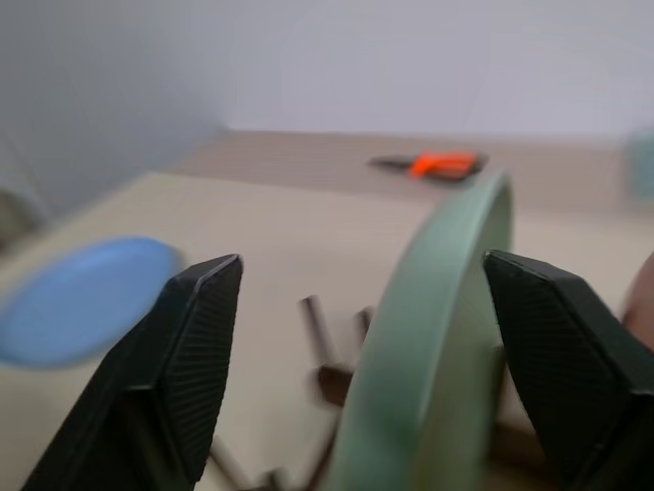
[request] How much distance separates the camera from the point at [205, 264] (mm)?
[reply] 89 mm
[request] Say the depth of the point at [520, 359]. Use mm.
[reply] 83 mm
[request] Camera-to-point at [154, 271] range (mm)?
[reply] 453 mm
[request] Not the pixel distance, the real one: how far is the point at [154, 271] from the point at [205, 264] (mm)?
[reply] 399 mm
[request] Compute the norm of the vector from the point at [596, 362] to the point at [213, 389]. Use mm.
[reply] 65 mm
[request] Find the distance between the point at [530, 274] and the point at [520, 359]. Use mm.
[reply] 18 mm
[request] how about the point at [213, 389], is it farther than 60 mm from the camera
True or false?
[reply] true
